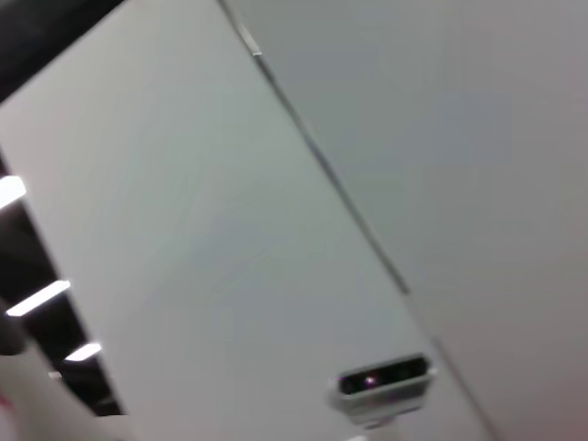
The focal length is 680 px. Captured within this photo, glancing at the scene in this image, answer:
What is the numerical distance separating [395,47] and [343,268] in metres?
0.297

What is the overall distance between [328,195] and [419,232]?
125mm

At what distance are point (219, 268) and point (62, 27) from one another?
112.50 inches

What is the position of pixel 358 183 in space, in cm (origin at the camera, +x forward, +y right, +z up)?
(86.5, 8.2, 4.7)

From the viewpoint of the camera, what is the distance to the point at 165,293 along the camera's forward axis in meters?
0.904

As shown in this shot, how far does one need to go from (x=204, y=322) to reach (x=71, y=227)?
243mm

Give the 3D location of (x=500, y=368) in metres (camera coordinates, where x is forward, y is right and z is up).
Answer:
(0.790, 0.240, -0.171)

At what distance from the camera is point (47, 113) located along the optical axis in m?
0.997

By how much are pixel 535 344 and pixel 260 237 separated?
1.172ft

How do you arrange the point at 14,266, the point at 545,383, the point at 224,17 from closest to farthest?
the point at 545,383
the point at 224,17
the point at 14,266

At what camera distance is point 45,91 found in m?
1.004

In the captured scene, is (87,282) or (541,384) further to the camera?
(87,282)

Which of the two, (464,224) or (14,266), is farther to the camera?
(14,266)

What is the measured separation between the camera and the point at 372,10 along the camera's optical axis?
905mm

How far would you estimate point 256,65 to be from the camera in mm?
919

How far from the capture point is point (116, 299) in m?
0.925

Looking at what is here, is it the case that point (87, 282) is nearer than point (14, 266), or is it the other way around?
point (87, 282)

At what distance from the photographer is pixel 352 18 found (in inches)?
35.70

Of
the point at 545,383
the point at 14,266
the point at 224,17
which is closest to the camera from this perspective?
the point at 545,383

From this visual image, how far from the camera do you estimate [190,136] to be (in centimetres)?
92.6

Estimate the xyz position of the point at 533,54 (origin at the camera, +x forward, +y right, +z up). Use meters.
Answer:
(0.863, 0.303, 0.210)

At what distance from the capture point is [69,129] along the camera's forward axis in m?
0.981

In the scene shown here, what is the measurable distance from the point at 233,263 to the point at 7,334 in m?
0.413
